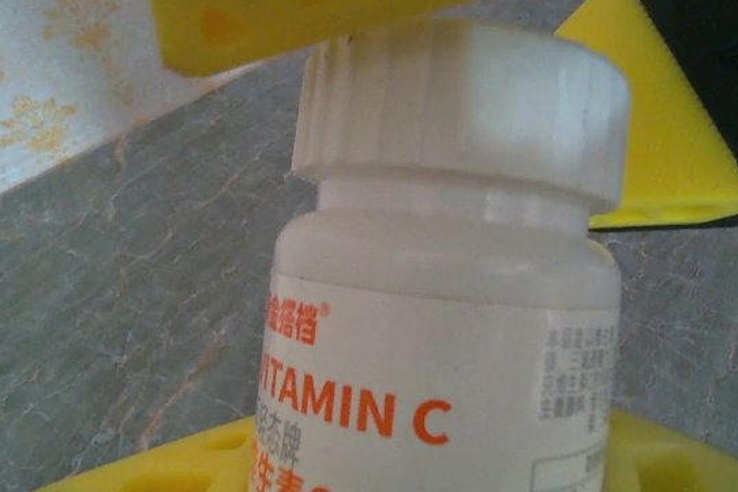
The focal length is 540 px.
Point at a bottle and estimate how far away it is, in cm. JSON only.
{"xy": [444, 380], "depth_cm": 5.4}
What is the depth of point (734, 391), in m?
0.295
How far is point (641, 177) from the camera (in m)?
0.104
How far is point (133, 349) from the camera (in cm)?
33.5
